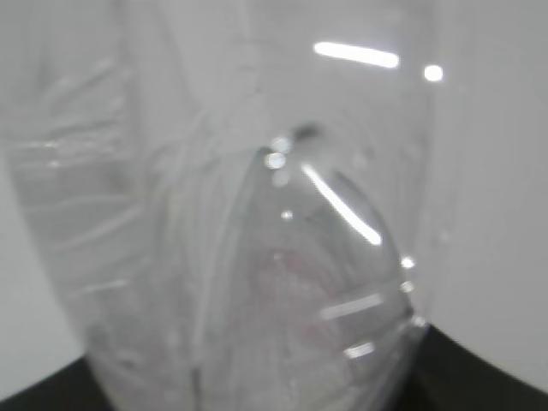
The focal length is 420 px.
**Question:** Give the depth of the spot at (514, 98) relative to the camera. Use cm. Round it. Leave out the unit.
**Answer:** 35

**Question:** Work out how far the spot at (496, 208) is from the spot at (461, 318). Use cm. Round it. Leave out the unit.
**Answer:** 9

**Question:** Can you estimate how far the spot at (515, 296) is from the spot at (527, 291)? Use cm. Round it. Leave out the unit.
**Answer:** 1

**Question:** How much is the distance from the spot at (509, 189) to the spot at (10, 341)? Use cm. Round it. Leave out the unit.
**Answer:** 42

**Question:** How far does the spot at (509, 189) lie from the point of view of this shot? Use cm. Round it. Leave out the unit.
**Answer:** 34

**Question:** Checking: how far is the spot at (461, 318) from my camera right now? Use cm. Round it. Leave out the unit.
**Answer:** 32

